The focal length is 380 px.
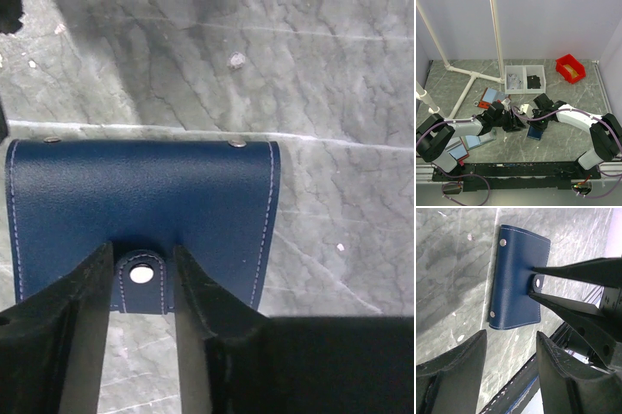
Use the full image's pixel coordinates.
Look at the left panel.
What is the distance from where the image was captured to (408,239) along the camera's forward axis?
7.34 inches

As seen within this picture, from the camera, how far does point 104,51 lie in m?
0.140

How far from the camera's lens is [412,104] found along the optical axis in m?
0.160

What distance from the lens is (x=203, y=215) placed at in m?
0.147

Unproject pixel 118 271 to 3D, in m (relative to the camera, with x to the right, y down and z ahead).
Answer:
(-0.035, 0.026, 0.146)

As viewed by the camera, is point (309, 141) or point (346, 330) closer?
point (346, 330)

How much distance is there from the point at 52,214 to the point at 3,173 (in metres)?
0.039

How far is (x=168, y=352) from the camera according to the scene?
20.5cm

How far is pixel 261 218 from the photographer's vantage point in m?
0.151

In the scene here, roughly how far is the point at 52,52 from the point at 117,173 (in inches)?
2.12

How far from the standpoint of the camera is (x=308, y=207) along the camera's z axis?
0.574 feet

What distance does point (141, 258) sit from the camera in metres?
0.146

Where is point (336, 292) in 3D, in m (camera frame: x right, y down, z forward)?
(0.063, 0.043, 0.196)

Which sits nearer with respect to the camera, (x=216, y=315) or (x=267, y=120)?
(x=216, y=315)

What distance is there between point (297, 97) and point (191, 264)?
82mm

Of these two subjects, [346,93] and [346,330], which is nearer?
[346,330]
